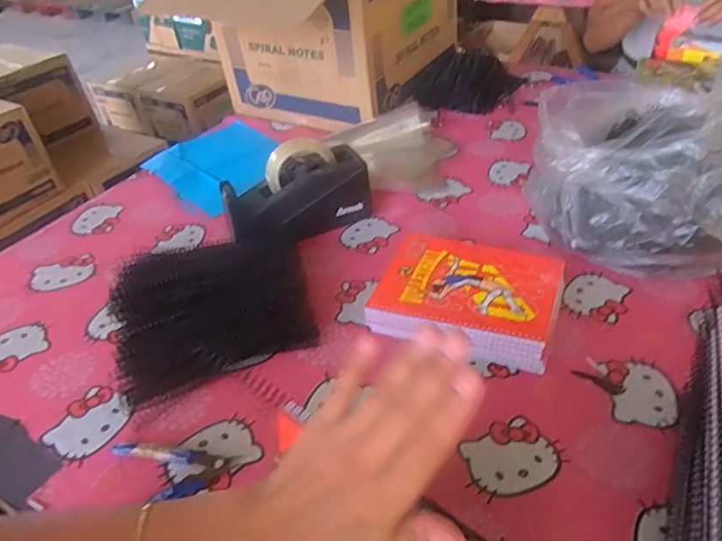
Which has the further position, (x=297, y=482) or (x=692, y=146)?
(x=692, y=146)

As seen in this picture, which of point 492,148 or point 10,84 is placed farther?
point 10,84

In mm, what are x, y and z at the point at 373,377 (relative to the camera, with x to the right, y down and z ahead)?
(7, 61, 304)

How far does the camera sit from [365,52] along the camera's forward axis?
91.0cm

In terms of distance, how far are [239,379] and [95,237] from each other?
1.392 ft

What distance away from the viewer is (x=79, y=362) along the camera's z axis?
642mm

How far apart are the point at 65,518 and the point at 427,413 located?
237 millimetres

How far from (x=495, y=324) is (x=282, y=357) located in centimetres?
23.8

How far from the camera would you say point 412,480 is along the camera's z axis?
0.283 meters

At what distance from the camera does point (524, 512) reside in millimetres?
445

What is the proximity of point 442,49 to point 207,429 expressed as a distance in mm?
978

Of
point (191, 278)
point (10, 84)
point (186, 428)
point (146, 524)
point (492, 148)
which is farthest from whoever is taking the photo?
point (10, 84)

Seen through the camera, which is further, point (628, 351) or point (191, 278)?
point (191, 278)

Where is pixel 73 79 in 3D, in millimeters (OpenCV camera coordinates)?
(-1145, -766, 2226)

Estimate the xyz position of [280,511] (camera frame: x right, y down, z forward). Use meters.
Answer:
(-0.044, 0.134, 0.301)

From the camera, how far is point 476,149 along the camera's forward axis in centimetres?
95.3

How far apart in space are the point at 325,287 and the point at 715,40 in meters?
0.920

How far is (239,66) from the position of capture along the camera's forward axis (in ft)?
3.545

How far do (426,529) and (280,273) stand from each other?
16.15 inches

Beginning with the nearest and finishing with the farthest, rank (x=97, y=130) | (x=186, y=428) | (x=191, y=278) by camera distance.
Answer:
(x=186, y=428) < (x=191, y=278) < (x=97, y=130)

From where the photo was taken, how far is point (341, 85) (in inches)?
38.62

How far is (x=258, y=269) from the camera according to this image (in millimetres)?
648

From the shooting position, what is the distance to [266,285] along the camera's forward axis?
0.637 meters
